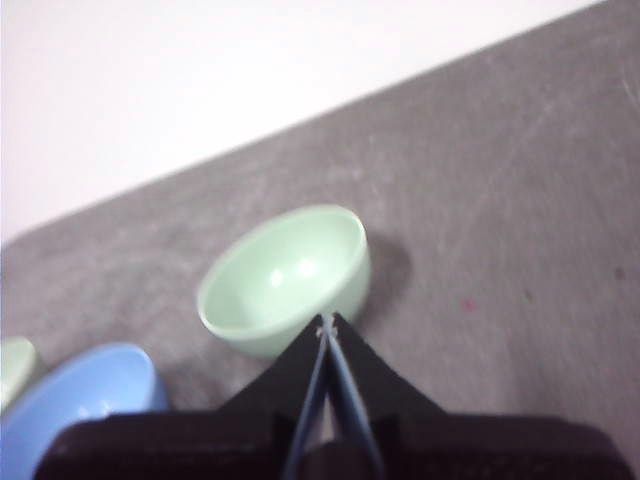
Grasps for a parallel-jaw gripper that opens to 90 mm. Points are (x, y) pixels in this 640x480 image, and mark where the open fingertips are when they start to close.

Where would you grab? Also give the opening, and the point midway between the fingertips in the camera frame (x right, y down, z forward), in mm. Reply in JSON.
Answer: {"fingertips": [[315, 316], [339, 364]], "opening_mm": 48, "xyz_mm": [-1, 61, 274]}

